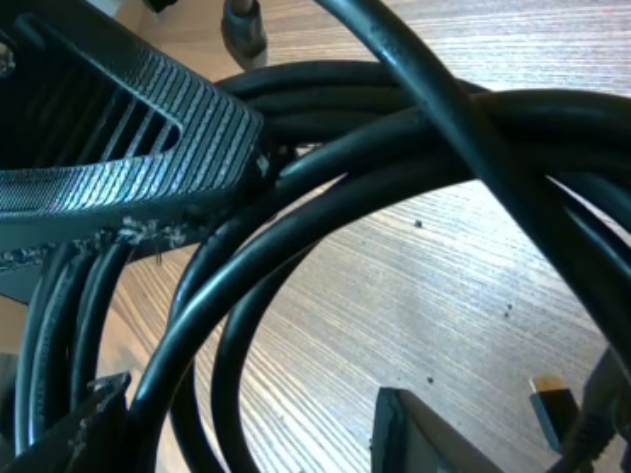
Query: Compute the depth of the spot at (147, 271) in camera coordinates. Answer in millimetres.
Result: Roughly 586 millimetres
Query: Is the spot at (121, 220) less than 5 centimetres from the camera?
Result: No
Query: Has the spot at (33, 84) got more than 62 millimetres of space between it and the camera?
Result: Yes
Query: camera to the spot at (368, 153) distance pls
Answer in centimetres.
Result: Roughly 8.3 centimetres
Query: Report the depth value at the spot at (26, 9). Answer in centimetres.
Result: Roughly 10.3 centimetres
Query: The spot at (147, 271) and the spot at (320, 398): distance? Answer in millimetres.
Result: Roughly 295 millimetres
